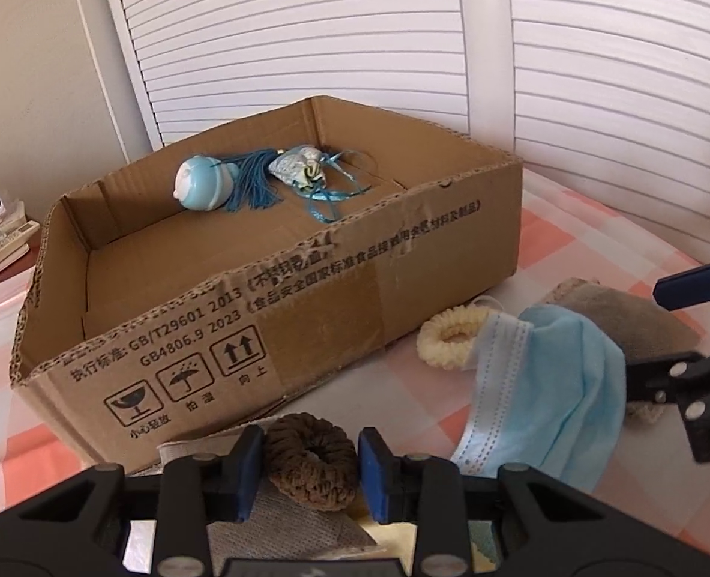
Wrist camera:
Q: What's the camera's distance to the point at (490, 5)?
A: About 348 mm.
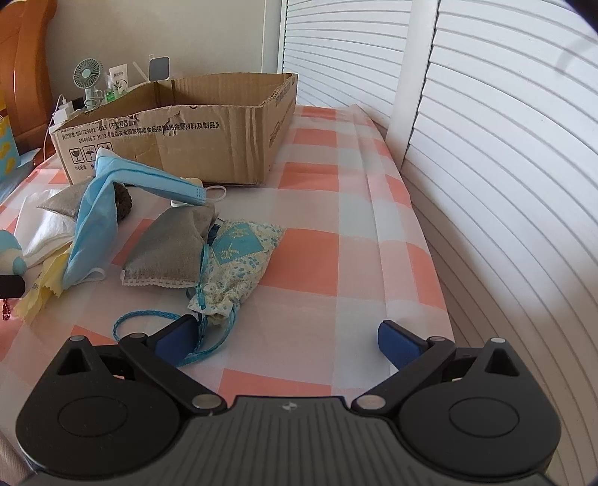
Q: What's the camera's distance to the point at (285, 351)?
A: About 142 mm.
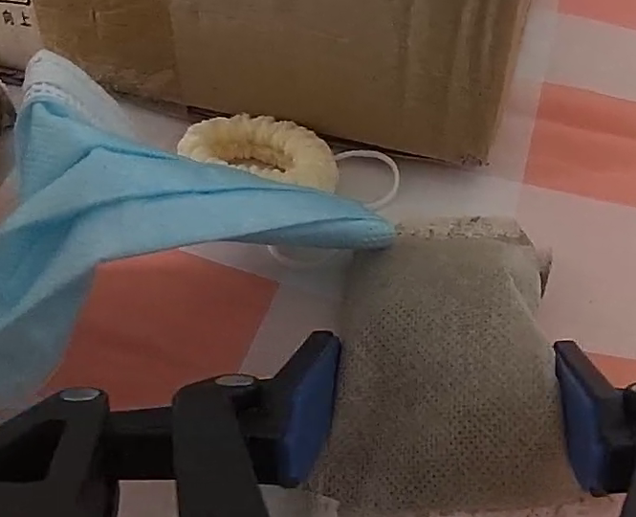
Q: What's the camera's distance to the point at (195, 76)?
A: About 212 mm.
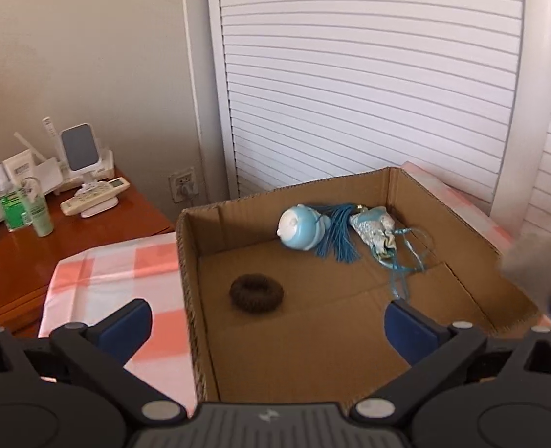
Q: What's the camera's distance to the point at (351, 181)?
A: About 395 mm.
